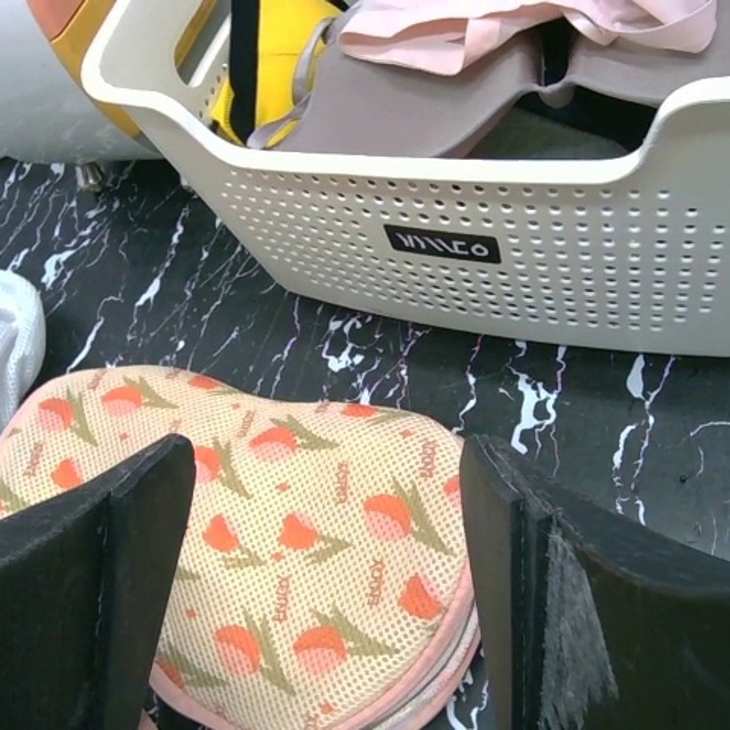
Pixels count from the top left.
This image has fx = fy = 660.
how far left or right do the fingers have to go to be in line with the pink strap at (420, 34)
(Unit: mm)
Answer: right by 42 millimeters
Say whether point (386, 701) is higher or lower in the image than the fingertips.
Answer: lower
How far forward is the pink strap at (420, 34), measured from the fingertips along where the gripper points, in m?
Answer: approx. 0.256 meters
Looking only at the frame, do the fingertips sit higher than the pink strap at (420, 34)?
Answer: no
